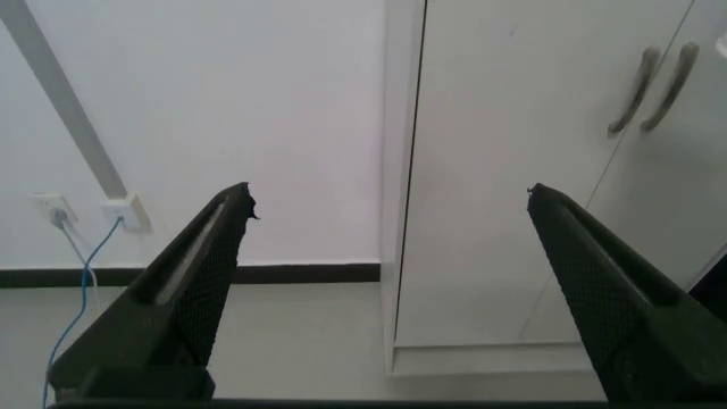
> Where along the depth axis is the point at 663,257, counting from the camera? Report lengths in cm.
54.6
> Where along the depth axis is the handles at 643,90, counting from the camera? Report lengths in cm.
35.8
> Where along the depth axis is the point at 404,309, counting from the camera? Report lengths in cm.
60.5
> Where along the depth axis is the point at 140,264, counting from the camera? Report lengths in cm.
86.6
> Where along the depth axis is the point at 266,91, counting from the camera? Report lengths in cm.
62.0
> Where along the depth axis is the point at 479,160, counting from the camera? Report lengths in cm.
41.2
